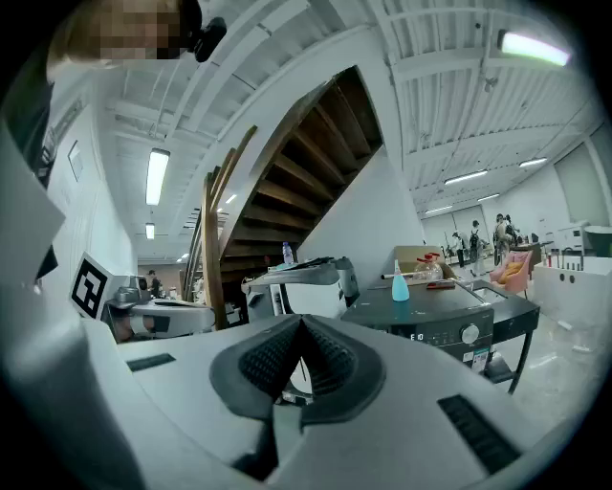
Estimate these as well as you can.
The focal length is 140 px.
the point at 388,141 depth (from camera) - 58.0 in
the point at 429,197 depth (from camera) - 149.8 in
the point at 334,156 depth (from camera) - 61.6 in
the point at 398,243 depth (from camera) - 68.3 in
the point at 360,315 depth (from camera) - 22.5 in
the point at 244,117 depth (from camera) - 38.3 in
